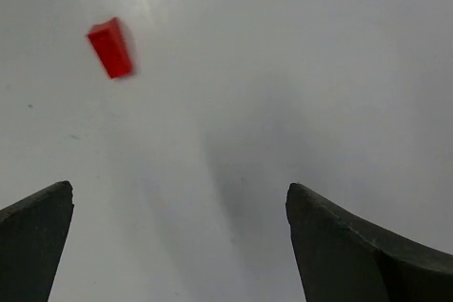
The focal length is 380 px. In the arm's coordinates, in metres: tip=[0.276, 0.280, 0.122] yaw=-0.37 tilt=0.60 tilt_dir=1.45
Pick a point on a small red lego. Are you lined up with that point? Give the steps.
Small red lego: at (106, 37)
Going straight down, the gripper lands at: (212, 127)
Gap right in the picture ~ -0.064 m
Gap up in the picture ~ 0.058 m
Picture right, in the arm's axes = (cos(yaw), sin(yaw)) = (cos(-0.37), sin(-0.37)) = (0.932, -0.362)
Picture up, in the arm's axes = (-sin(yaw), cos(yaw)) = (0.362, 0.932)
Move = gap right * picture right + gap up * picture up = -0.064 * (0.932, -0.362) + 0.058 * (0.362, 0.932) = (-0.039, 0.077) m
New position = tip + move = (0.276, 0.280) + (-0.039, 0.077) = (0.237, 0.357) m
Length of the move = sqrt((-0.039)**2 + 0.077**2) = 0.086 m
Lined up (within 0.02 m)? 0.086 >= 0.02, so no
